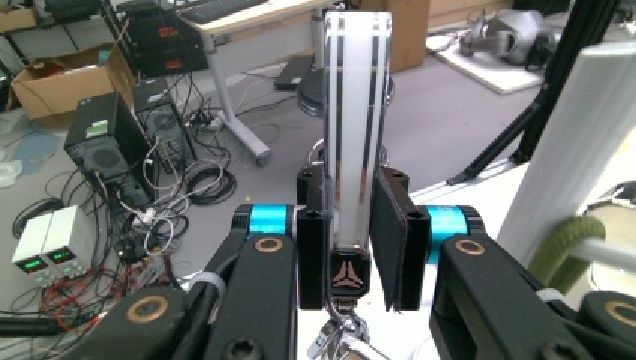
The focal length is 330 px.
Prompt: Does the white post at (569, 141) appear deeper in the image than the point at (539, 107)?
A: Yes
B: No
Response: B

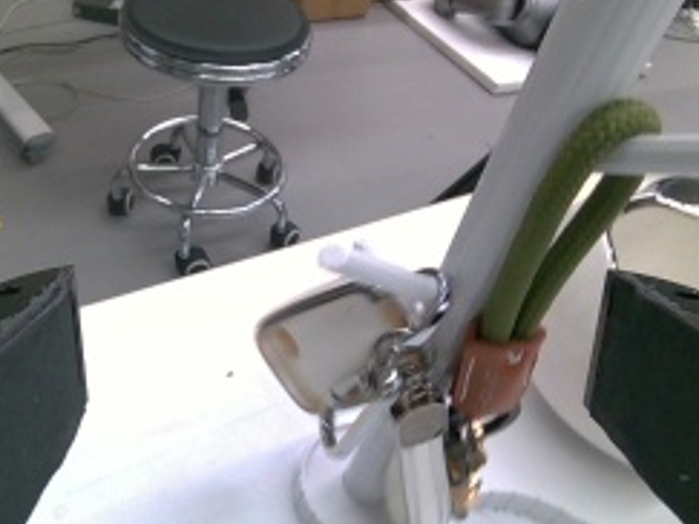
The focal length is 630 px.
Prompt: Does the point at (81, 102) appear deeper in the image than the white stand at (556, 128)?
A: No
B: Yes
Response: B

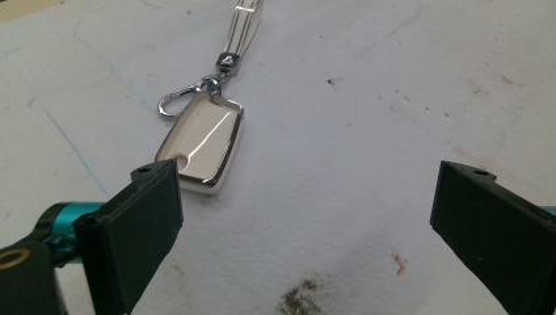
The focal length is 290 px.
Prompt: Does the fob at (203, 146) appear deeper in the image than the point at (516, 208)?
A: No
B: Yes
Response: B

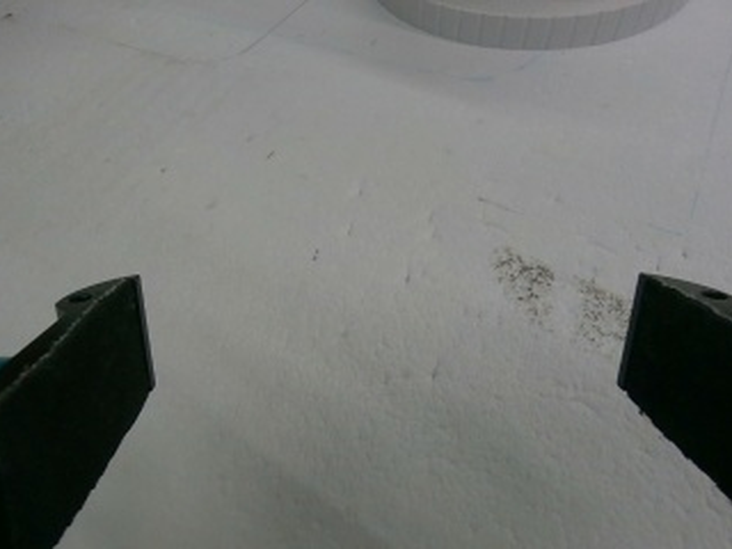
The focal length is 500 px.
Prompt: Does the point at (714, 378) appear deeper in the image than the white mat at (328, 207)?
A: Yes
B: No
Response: B

